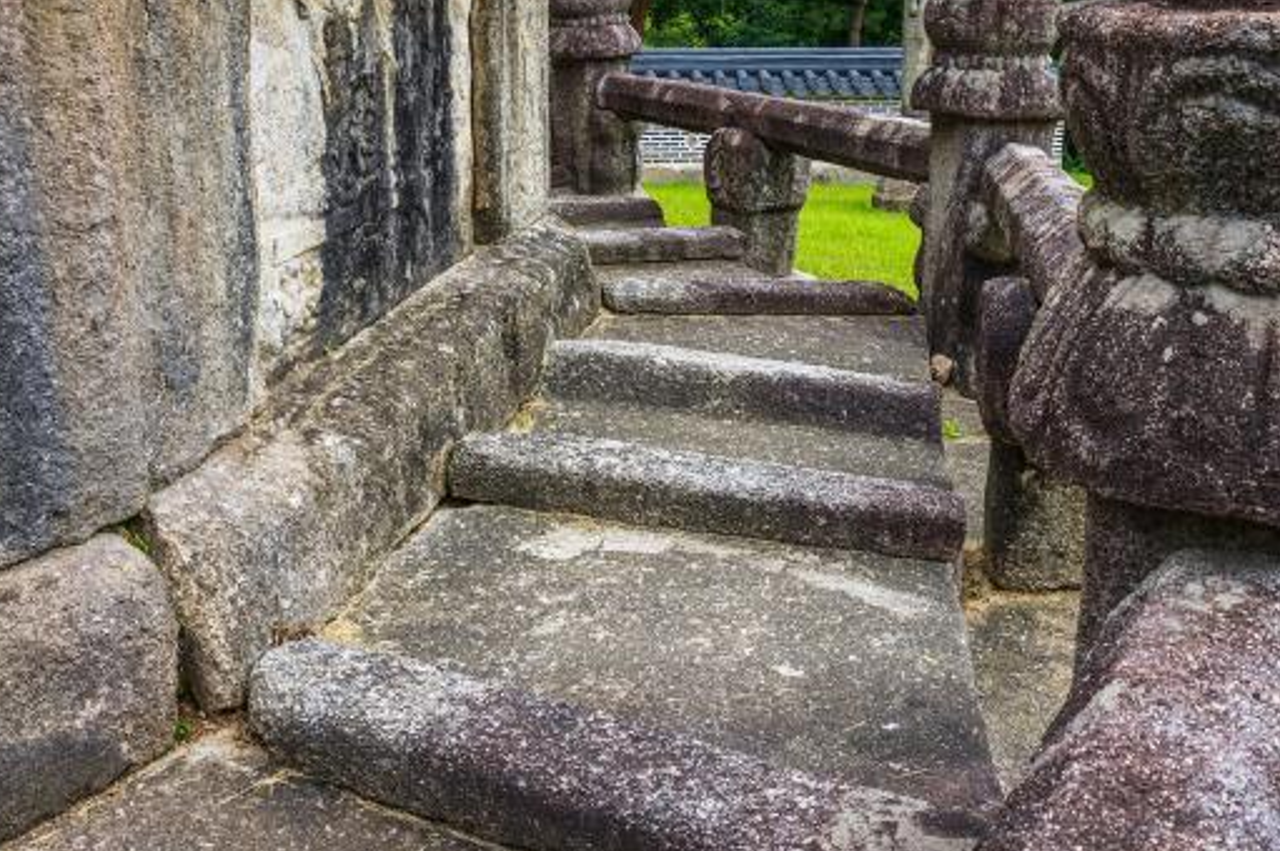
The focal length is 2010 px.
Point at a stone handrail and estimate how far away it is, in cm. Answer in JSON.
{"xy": [777, 123], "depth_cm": 506.1}
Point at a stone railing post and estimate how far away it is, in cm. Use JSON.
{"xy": [963, 231], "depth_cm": 393.7}
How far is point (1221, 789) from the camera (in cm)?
167.5
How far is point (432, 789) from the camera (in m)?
2.166
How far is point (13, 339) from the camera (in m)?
2.134
